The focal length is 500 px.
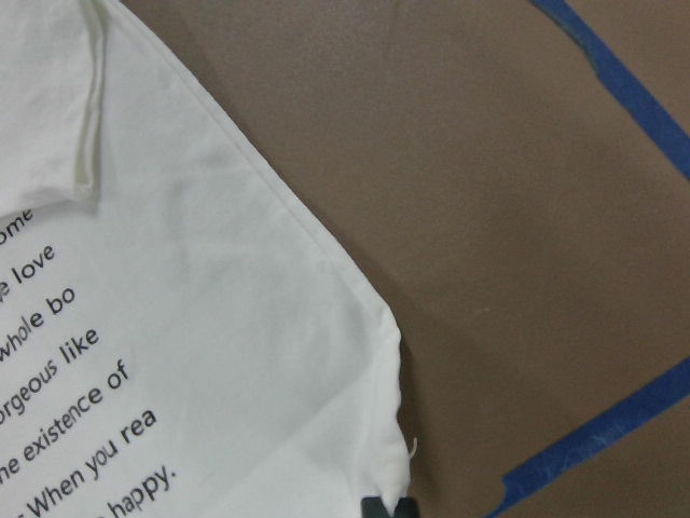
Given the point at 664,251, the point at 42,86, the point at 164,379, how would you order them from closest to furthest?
the point at 664,251 < the point at 164,379 < the point at 42,86

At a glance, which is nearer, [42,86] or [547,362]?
[547,362]

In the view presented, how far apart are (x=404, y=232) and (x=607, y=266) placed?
7.3cm

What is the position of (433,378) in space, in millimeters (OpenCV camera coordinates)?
(33, 45, 186)

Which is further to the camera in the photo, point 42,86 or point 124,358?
point 42,86

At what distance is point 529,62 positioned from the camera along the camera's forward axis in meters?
0.189

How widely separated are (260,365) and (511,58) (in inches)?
6.07

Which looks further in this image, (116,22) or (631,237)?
(116,22)

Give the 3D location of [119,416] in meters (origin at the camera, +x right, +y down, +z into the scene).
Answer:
(-0.096, 0.067, 0.210)

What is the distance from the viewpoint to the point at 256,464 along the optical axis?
0.642 ft

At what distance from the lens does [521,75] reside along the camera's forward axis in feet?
0.621

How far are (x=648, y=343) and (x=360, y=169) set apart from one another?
12.1 cm

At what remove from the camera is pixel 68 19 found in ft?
0.753

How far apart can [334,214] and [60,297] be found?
0.129 metres

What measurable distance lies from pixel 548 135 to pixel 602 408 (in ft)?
0.326

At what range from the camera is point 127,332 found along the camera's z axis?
0.701 ft

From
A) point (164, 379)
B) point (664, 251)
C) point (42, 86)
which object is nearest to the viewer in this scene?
point (664, 251)

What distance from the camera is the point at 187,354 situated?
0.678 ft

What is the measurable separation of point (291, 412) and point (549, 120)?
14.8 cm

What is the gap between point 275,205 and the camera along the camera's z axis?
0.205 meters

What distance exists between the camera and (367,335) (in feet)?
0.626

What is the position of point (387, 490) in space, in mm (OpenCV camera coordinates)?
(13, 74, 159)

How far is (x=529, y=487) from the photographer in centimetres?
17.6
